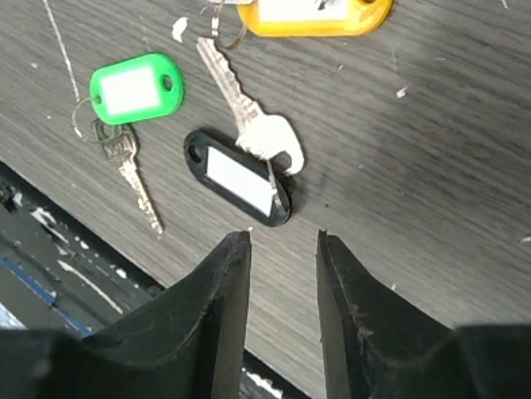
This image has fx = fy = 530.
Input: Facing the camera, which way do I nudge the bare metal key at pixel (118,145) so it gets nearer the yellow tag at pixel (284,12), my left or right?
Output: Left.
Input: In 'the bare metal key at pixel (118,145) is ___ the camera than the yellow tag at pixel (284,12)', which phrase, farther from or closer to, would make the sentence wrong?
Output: Closer to.
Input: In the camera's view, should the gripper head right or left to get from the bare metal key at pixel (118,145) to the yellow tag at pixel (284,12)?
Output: Right.
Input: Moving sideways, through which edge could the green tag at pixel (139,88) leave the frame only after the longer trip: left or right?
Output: Right.
